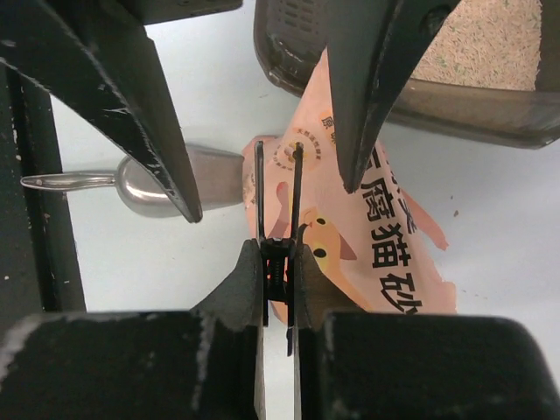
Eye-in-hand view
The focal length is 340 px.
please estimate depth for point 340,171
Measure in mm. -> That's 155 mm.
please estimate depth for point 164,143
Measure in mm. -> That's 121 mm.
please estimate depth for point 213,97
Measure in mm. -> That's 396 mm.
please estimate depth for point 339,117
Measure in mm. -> That's 143 mm.
